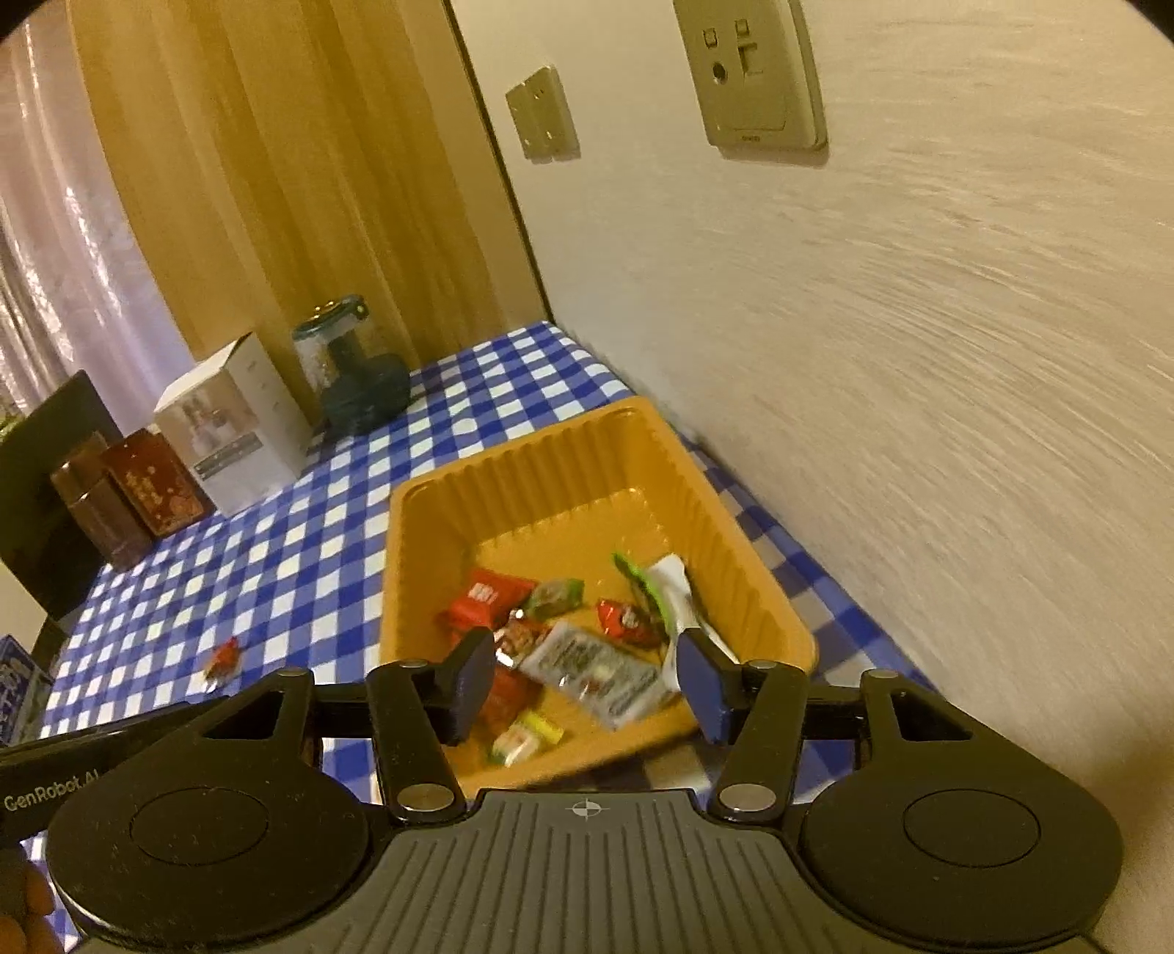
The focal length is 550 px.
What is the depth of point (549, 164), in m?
0.474
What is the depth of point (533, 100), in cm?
40.5
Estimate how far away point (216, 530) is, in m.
0.603
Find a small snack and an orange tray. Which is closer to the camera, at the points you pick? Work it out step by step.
Small snack: pixel (552, 597), depth: about 35.3 cm
Orange tray: pixel (552, 501), depth: about 43.1 cm
Depths: 35.3 < 43.1
Closer: small snack
